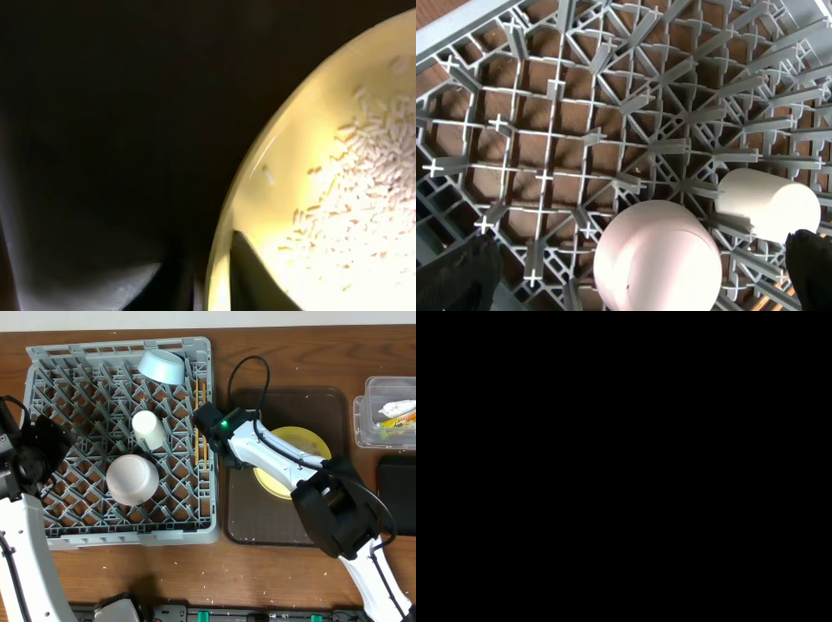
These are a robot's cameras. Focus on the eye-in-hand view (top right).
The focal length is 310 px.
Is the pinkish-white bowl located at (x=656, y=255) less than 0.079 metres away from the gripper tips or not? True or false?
false
